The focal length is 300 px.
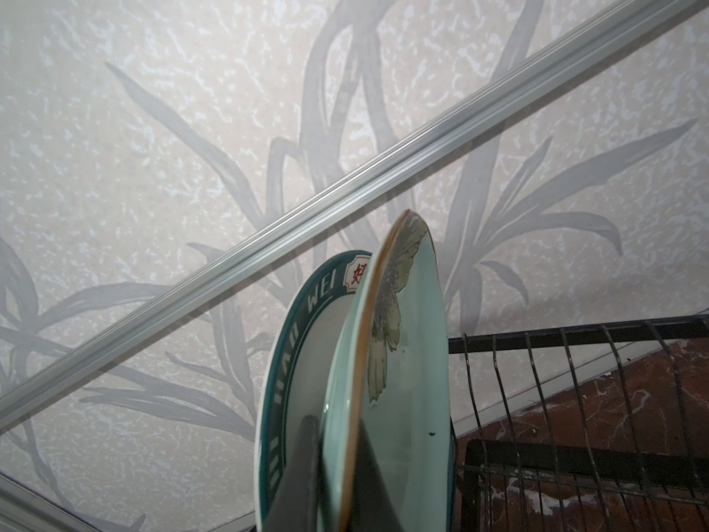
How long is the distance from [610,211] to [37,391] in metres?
0.74

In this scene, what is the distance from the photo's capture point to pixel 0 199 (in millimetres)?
297

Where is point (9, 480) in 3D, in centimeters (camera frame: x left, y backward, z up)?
(56.0, -45.1, -32.4)

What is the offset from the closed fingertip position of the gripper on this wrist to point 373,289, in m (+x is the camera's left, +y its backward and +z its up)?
(-0.012, -0.002, 0.044)

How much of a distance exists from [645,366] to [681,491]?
143 mm

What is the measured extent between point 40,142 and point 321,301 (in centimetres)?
35.0

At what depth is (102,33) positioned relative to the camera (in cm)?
25.4

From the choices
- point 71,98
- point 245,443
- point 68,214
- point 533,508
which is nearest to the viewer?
point 71,98

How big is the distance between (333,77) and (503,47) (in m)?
0.17

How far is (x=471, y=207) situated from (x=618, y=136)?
0.549 feet

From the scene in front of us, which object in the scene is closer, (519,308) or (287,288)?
(287,288)

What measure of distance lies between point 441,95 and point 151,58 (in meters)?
0.28

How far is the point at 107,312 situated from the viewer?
36.3 centimetres

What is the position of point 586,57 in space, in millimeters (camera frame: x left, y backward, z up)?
(-203, -274, 171)

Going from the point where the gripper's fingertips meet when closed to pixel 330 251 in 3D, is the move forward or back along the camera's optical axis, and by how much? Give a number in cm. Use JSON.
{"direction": "forward", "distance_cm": 26.9}

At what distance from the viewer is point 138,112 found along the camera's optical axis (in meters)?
0.28

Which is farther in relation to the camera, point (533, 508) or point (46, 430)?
point (46, 430)

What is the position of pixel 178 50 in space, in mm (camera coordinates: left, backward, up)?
(164, -266, 186)

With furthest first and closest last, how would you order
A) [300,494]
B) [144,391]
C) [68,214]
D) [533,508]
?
[144,391]
[533,508]
[68,214]
[300,494]

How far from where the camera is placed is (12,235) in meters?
0.31

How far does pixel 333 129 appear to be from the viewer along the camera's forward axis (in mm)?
309

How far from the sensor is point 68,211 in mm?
310

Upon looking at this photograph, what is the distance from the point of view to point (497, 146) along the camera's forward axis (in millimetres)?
334

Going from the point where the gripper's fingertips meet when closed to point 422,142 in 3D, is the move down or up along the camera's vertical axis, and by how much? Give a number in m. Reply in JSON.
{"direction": "up", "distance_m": 0.160}

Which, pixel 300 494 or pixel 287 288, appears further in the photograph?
pixel 287 288

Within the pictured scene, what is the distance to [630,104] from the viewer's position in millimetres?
331

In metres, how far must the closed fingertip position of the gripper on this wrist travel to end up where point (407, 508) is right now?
0.10
